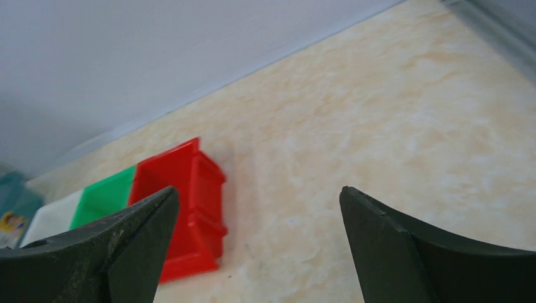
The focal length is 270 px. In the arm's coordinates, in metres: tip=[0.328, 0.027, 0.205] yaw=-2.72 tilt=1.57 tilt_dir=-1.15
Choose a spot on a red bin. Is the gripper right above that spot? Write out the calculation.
Red bin: at (181, 167)
Going straight down, the gripper lands at: (346, 281)
Gap right in the image ≈ -0.217 m
Gap up in the image ≈ 0.186 m
Image right, in the arm's axes = (cos(yaw), sin(yaw)) = (cos(-2.72), sin(-2.72)) = (-0.912, -0.409)
Image up, in the arm's axes = (-sin(yaw), cos(yaw)) = (0.409, -0.912)
Move = gap right · image right + gap up · image up = -0.217 · (-0.912, -0.409) + 0.186 · (0.409, -0.912) = (0.274, -0.081) m
Goal = tip + move = (0.328, 0.027) + (0.274, -0.081) = (0.602, -0.054) m
Length of the move = √(0.274² + (-0.081)²) = 0.286 m
Lined up (within 0.02 m)? 0.286 ≥ 0.02, so no
